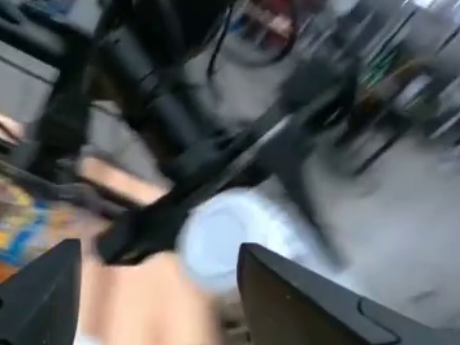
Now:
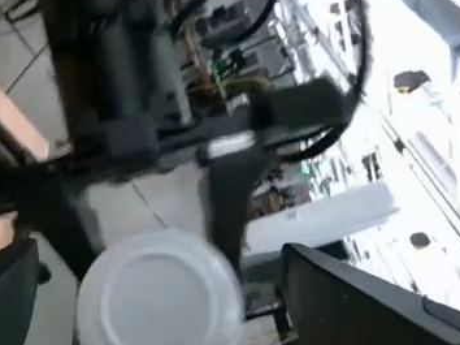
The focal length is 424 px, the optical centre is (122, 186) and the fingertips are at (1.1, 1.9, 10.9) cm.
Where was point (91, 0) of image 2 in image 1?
[139, 90]
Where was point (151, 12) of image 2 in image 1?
[181, 78]
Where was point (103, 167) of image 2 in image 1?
[197, 188]
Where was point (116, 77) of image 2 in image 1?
[173, 126]
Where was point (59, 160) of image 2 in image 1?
[166, 196]
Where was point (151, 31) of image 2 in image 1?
[186, 89]
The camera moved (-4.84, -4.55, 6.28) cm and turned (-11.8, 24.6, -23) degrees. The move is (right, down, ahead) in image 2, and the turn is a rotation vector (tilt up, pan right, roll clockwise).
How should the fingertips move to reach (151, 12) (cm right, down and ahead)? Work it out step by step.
Match in image 1: (181, 78)
Lens distortion: small
Without the rotation = (181, 78) rotated by (11.8, -24.6, 23) degrees = (58, -25)
Parallax in x = 58 − 151 = -93 px
Pixels from centre = 58 − 122 = -64 px
Depth = (focal length × move right − pixels from centre × move ahead) / parallax = (424 × (-4.84) − (-64) × 6.28) / (-93) = (-2052.16 − (-401.92)) / (-93) = -1650.24 / (-93) = 17.7 cm
Right of the camera = (x − centre x) × depth / focal length = (151 − 122) × 17.7 / 424 = 1.2 cm
Down from the camera = (y − centre y) × depth / focal length = (12 − 186) × 17.7 / 424 = -7.3 cm
Offset = (right, down, depth) − fingertips = (1.2, -7.3, 17.7) − (1.1, 1.9, 10.9) = (0.1, -9.2, 6.8) cm
Between the fingers? no
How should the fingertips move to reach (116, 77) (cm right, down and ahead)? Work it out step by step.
Match in image 1: (173, 126)
Lens distortion: small
Without the rotation = (173, 126) rotated by (11.8, -24.6, 23) degrees = (29, 20)
Parallax in x = 29 − 116 = -87 px
Pixels from centre = 29 − 122 = -93 px
Depth = (focal length × move right − pixels from centre × move ahead) / parallax = (424 × (-4.84) − (-93) × 6.28) / (-87) = (-2052.16 − (-584.04)) / (-87) = -1468.12 / (-87) = 16.9 cm
Right of the camera = (x − centre x) × depth / focal length = (116 − 122) × 16.9 / 424 = -0.2 cm
Down from the camera = (y − centre y) × depth / focal length = (77 − 186) × 16.9 / 424 = -4.3 cm
Offset = (right, down, depth) − fingertips = (-0.2, -4.3, 16.9) − (1.1, 1.9, 10.9) = (-1.3, -6.2, 6.0) cm
Between the fingers? no
